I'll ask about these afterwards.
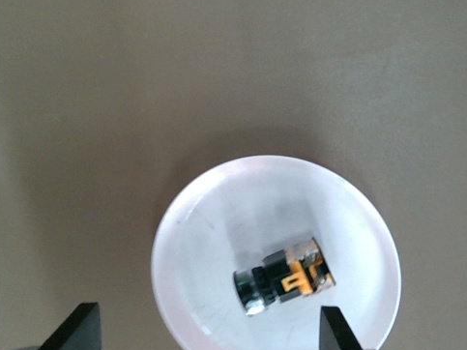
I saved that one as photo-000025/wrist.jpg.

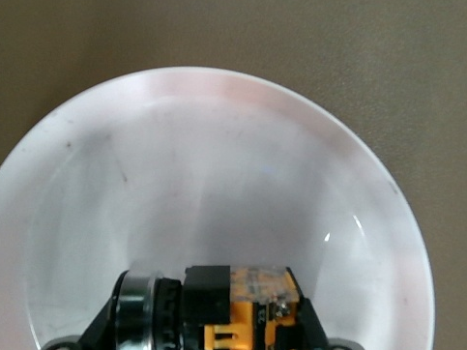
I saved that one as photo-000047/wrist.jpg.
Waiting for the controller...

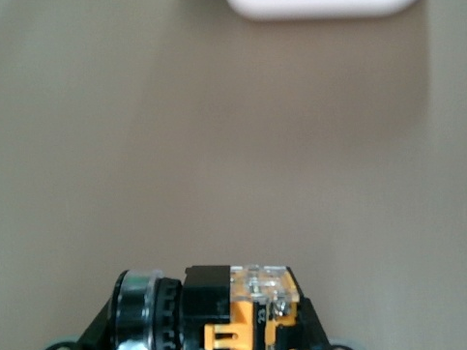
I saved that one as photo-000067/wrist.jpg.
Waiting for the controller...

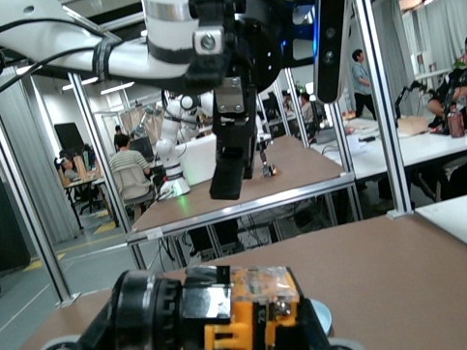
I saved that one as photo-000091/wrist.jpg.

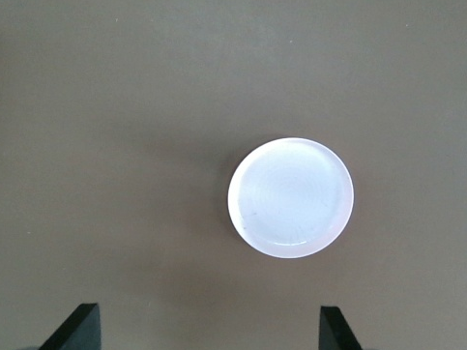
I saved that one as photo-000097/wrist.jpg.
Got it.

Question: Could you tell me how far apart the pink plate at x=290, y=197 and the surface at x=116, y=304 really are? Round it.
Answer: approximately 33 cm

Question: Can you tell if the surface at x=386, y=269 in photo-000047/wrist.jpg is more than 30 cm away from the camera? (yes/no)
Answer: no

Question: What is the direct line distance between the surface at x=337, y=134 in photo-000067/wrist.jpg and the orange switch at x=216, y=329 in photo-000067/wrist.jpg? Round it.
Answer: approximately 22 cm

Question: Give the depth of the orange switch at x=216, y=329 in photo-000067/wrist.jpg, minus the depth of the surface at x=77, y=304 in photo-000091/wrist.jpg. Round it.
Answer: -109 cm

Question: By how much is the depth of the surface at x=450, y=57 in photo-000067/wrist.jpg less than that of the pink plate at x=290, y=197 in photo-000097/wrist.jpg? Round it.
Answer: 25 cm

